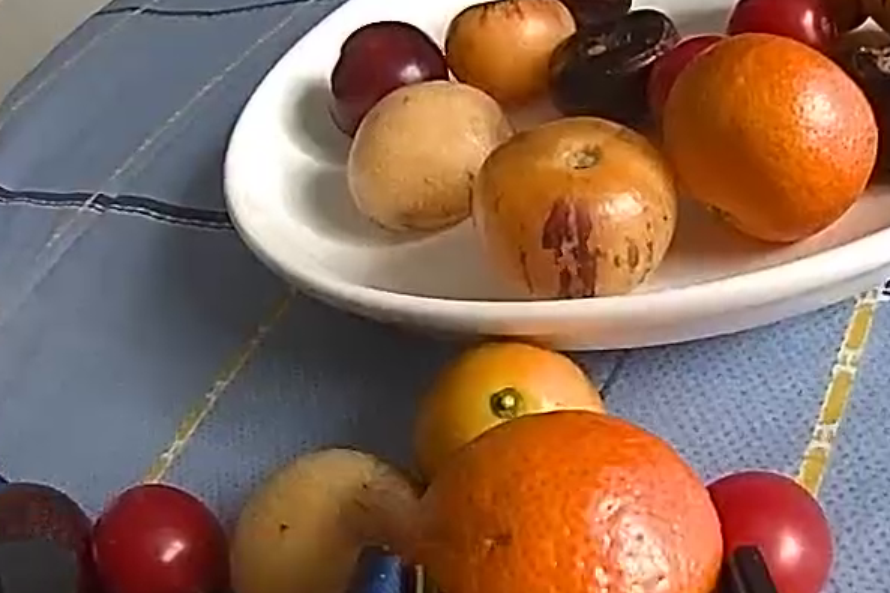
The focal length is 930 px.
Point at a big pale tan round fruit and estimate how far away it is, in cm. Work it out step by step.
Position in the image: (572, 198)
Edges: (475, 207), (676, 207)
Span in the image = 676 − 475 = 201 px
True span ≈ 4.2 cm
Distance from the camera = focal length × true span / span in the image = 930 × 4.2 / 201 = 19.4 cm
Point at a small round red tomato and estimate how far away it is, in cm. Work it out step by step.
Position in the image: (764, 509)
Edges: (722, 477), (825, 580)
Span in the image = √((825 − 722)² + (580 − 477)²) = 146 px
True span ≈ 2.5 cm
Distance from the camera = focal length × true span / span in the image = 930 × 2.5 / 146 = 15.9 cm
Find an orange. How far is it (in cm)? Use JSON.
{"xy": [563, 530], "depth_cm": 11.0}
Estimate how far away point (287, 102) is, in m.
0.291
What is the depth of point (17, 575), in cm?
16.0
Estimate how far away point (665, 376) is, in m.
0.203
